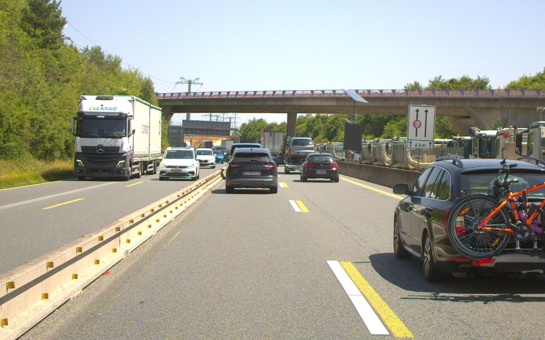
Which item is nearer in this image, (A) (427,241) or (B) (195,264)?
(A) (427,241)

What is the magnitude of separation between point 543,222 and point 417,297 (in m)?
1.53

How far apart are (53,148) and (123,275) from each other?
5337cm

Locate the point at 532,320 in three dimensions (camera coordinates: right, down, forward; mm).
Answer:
(2393, 1382, 9918)

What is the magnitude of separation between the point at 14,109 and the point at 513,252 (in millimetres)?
47771

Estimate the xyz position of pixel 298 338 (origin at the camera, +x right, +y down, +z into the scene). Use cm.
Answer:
(21, 138, 885)

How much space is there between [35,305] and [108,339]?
893mm

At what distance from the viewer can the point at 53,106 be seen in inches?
2516

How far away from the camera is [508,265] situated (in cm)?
1035

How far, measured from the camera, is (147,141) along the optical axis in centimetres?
5338

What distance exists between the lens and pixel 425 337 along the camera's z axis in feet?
29.0

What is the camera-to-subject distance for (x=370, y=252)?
53.0 ft

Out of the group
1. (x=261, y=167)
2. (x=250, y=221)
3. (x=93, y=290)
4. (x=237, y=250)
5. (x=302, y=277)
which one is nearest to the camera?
(x=93, y=290)

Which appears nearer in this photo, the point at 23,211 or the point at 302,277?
the point at 302,277

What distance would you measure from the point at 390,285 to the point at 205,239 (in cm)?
630

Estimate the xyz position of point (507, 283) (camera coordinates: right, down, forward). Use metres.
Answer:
(2.59, 1.24, 11.88)

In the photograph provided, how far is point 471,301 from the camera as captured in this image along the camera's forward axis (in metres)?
11.0

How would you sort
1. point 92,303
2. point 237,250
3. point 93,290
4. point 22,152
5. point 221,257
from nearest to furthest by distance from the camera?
point 92,303 < point 93,290 < point 221,257 < point 237,250 < point 22,152

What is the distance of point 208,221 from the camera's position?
74.4 ft

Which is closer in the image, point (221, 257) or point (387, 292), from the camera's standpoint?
point (387, 292)

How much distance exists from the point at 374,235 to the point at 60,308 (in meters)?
10.5

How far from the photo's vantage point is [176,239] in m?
18.1

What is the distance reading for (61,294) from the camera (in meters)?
10.1
